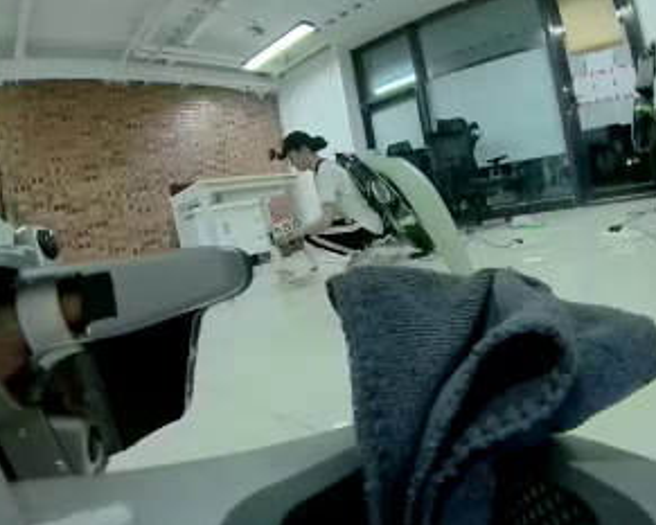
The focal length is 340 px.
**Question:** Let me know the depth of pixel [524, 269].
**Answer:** About 1.180 m from the camera.

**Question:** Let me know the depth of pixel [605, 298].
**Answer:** About 0.690 m from the camera.

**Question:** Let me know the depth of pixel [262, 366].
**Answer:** About 0.972 m from the camera.

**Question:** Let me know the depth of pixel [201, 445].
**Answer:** About 0.631 m from the camera.

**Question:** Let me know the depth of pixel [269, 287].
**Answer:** About 2.352 m from the camera.

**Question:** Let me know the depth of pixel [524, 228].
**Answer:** About 2.155 m from the camera.

